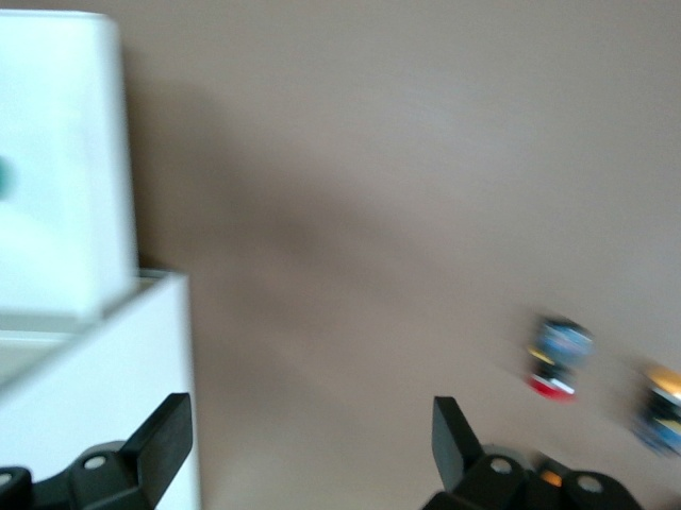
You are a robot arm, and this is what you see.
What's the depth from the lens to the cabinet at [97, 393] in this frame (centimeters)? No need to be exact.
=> Approximately 33 centimeters
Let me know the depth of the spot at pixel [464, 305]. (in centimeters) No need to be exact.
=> Approximately 43 centimeters
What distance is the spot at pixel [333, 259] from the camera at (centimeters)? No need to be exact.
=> Approximately 42 centimeters
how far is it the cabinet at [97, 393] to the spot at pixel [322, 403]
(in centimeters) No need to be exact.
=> Approximately 23 centimeters
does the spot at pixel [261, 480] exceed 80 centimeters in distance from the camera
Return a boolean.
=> False
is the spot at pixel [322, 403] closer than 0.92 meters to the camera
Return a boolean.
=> True
